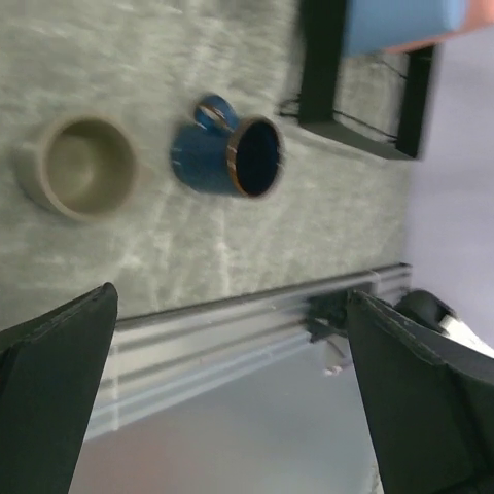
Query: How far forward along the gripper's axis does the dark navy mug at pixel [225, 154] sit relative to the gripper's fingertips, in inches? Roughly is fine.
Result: 6 inches
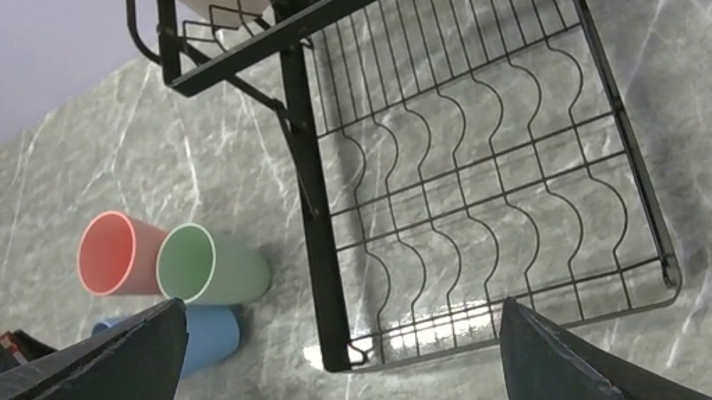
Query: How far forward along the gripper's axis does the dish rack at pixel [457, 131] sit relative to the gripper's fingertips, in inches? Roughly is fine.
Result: 14 inches
